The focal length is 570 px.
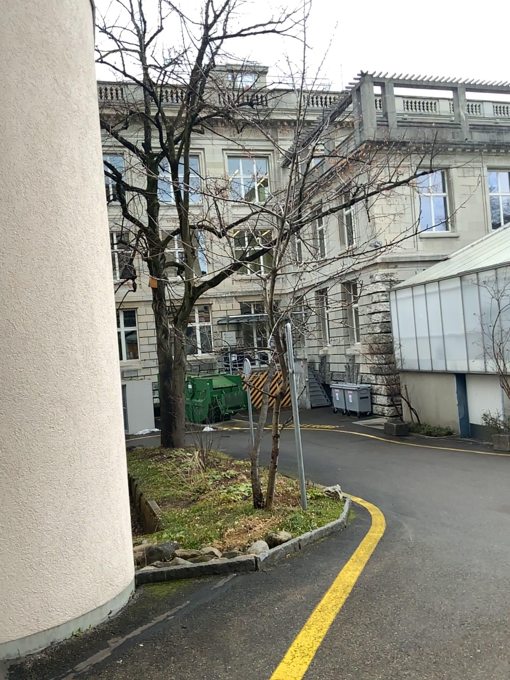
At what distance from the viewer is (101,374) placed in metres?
3.93

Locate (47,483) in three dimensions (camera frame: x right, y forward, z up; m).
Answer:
(-1.21, 3.33, -0.89)

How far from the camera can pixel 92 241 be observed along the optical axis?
3.89 metres

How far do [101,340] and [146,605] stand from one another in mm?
1831

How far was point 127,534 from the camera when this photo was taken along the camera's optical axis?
396cm

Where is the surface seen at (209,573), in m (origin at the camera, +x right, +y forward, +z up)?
(-0.35, 4.47, -1.91)

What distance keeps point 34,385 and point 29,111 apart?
5.43ft

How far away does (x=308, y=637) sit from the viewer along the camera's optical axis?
324cm

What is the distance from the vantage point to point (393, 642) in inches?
124

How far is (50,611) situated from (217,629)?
0.99 m

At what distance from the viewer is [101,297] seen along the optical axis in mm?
4012

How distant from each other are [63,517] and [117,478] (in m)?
0.55

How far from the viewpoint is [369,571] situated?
4238 millimetres

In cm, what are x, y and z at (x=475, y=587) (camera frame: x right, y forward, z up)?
(151, 386, -174)

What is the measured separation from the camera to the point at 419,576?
408cm

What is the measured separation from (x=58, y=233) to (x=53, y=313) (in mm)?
511

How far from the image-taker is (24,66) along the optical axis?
11.2ft
